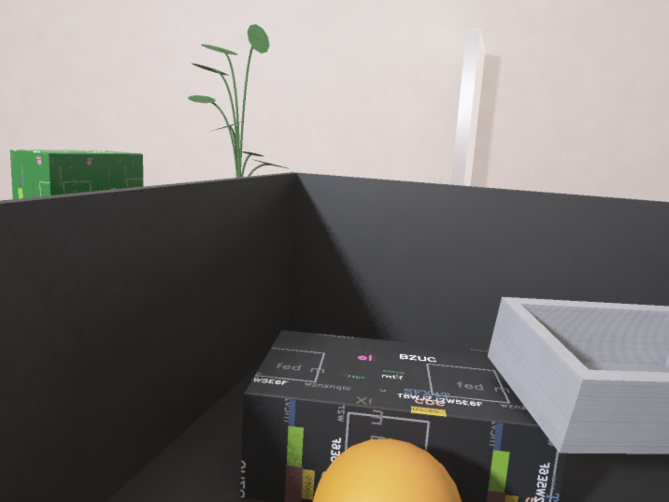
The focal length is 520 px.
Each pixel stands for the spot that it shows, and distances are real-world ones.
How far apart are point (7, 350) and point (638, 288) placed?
1.453 feet

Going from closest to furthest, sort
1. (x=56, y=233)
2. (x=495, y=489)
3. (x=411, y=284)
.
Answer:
(x=56, y=233) → (x=495, y=489) → (x=411, y=284)

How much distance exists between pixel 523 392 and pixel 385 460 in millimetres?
103

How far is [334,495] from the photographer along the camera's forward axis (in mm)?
210

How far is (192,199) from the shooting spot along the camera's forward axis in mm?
327

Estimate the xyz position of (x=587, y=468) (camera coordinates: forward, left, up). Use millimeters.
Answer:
(341, -164, -141)

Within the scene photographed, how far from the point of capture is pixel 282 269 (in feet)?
1.620

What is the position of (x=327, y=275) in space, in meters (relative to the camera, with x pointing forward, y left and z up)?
(0.509, 0.007, -0.024)

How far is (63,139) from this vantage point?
2.518 meters

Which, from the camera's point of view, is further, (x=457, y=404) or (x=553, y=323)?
(x=553, y=323)

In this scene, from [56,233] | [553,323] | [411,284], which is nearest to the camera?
[56,233]

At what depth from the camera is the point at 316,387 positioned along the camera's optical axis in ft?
0.951

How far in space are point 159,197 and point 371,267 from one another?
24.6 centimetres

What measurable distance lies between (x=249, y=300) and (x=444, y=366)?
0.175 m

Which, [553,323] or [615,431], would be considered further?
[553,323]

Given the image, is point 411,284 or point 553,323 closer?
point 553,323

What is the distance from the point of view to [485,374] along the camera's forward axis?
1.054 feet

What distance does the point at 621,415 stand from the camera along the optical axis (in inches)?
9.54

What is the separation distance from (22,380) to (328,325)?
325mm

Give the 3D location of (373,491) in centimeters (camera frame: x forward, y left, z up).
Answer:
(20.5, -1.5, -9.4)

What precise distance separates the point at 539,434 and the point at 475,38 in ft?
6.802

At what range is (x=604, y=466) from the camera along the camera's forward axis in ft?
1.131

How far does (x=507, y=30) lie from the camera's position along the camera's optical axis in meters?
2.560
